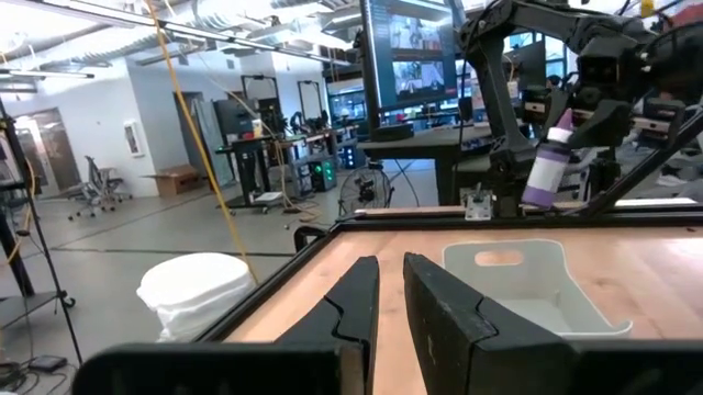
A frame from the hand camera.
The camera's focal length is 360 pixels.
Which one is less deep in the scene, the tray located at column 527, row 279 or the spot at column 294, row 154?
The tray located at column 527, row 279.

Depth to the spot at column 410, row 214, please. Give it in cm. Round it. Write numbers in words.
Eighty-five centimetres.

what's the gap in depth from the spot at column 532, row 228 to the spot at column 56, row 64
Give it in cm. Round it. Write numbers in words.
Four hundred sixty-eight centimetres.

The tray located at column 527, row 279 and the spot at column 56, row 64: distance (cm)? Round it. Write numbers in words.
Seven hundred eighteen centimetres.

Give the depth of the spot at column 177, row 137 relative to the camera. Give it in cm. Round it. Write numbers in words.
Six hundred twenty-five centimetres.

